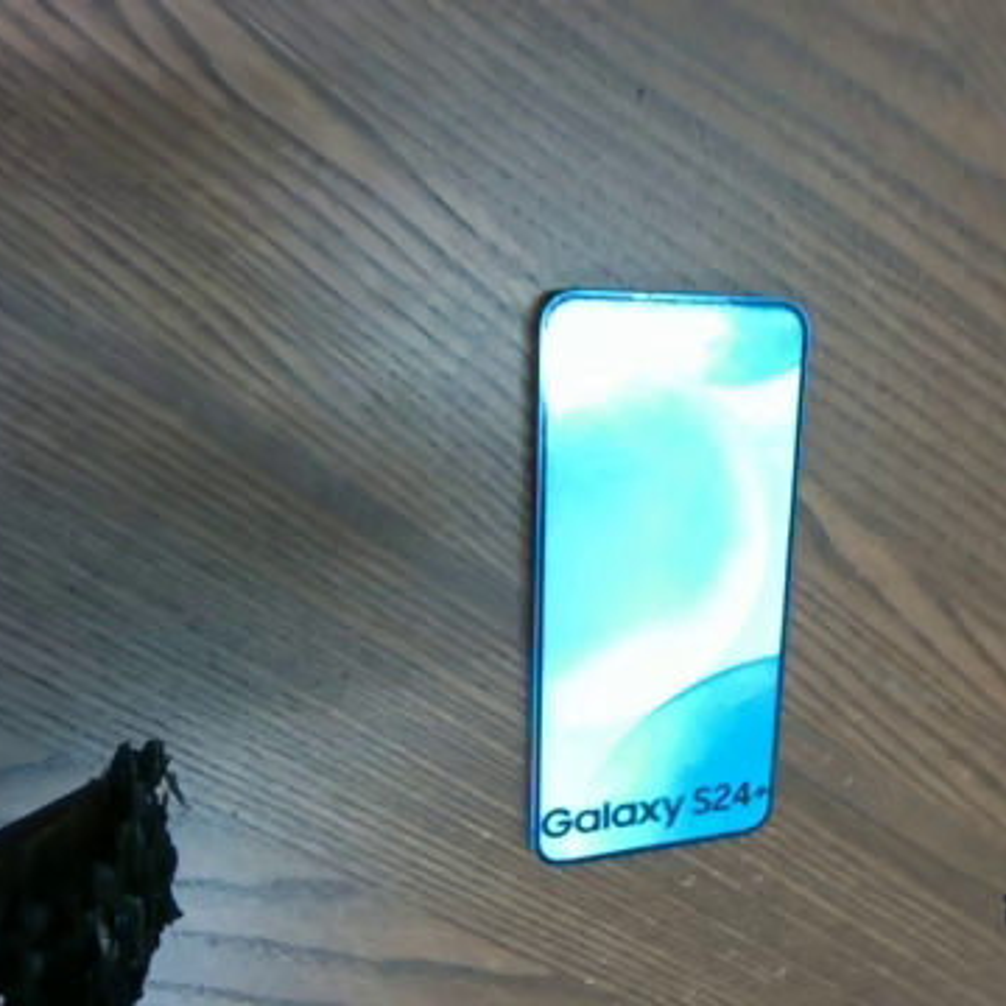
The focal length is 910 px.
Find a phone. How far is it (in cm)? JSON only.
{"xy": [672, 367], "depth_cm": 23.7}
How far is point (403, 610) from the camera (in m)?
0.234
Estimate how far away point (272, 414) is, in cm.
21.4
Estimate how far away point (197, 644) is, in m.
0.218
